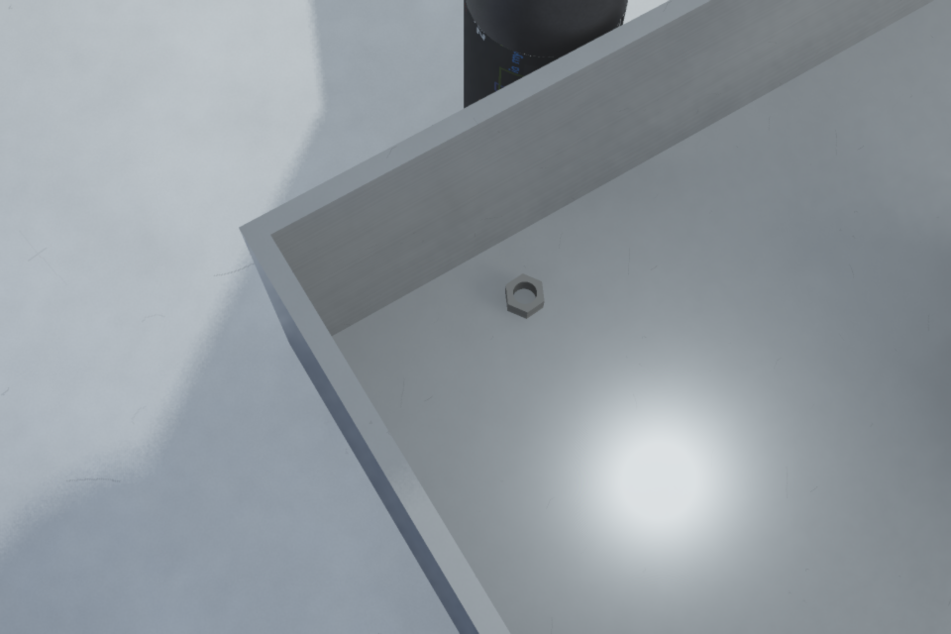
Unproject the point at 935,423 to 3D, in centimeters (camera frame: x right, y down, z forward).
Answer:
(19.8, 4.6, 48.7)

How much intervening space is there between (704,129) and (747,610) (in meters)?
0.222

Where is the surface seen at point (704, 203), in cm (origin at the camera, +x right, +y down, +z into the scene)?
(10.6, -5.2, 52.3)

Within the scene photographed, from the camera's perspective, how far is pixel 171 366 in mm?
496

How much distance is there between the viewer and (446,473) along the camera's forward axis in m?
0.477

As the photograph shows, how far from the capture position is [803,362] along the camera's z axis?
0.496 metres

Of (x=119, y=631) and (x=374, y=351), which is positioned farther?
(x=374, y=351)

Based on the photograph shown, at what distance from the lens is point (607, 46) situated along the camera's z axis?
415 millimetres

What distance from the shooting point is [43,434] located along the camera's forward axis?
0.485m

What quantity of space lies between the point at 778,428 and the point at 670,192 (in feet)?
0.390

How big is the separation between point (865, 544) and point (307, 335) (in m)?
0.252

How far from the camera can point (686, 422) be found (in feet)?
1.595

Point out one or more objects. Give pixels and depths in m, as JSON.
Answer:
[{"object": "nut", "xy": [524, 284], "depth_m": 0.503}]

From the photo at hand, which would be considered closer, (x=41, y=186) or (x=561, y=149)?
(x=561, y=149)

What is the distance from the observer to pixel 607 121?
1.527 ft

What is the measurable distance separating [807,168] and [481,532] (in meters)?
0.228

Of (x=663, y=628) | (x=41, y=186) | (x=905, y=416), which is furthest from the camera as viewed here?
(x=41, y=186)

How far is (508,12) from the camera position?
16.12 inches
